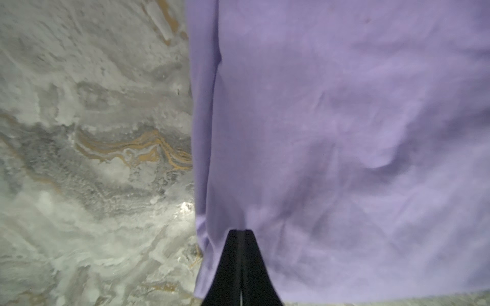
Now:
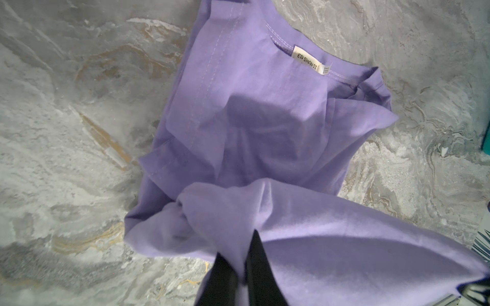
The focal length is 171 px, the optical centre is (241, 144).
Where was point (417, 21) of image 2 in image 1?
out of view
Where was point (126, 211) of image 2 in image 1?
[164, 113]
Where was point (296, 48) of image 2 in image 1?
out of view
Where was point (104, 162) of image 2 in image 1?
[143, 25]
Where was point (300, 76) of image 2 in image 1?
out of view
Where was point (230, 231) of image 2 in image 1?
moved
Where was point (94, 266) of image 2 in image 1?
[117, 188]
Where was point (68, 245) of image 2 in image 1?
[92, 146]
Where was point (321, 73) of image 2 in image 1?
out of view
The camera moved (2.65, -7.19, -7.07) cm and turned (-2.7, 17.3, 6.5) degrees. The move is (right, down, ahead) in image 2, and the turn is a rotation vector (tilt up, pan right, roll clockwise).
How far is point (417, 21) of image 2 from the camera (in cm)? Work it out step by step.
In image 1: out of view, so can't triangulate
Depth by eye ≈ 22.6 cm
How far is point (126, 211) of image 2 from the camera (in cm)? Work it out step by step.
In image 1: (164, 113)
Lens distortion: small
Corrected for the turn = (164, 113) rotated by (2.7, -17.3, -6.5) degrees = (84, 111)
Disparity in y = 111 - 211 = -100 px
Pixels from centre = 111 - 144 = -33 px
Depth = (focal length * move down - pixels from centre * move ahead) / disparity = (171 * (-7.19) - (-33) * (-7.07)) / (-100) = (-1229.49 - 233.31) / (-100) = -1462.8 / (-100) = 14.6 cm
